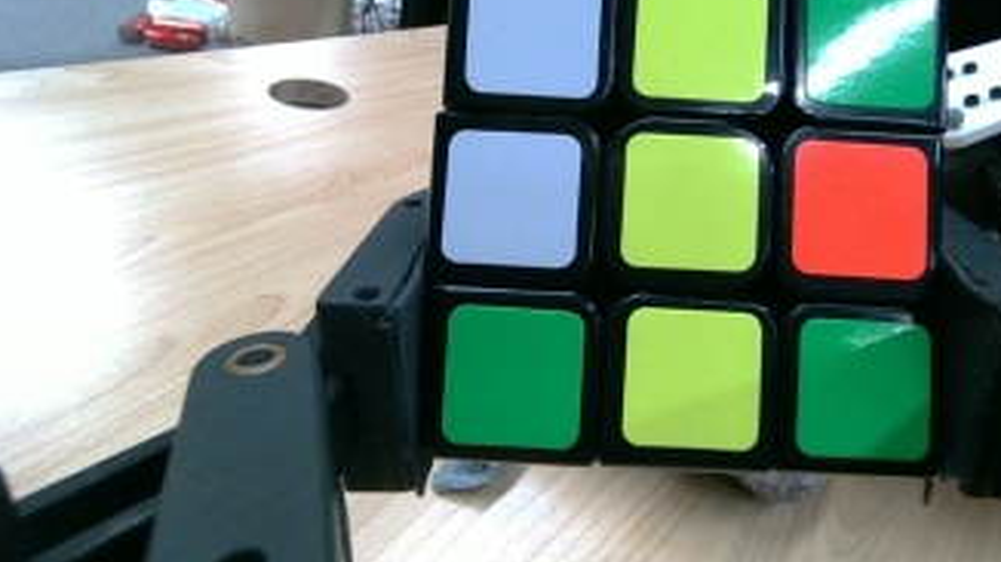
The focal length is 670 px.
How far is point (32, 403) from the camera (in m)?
0.203
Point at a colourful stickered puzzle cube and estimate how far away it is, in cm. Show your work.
Location: (680, 256)
Opposite edges: (434, 202), (934, 223)
Apparent span = √((934 - 434)² + (223 - 202)²) = 500 px
True span ≈ 6.3 cm
Depth = focal length · true span / apparent span = 670 · 6.3 / 500 = 8.4 cm
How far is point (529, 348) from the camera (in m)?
0.082
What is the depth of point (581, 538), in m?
0.210
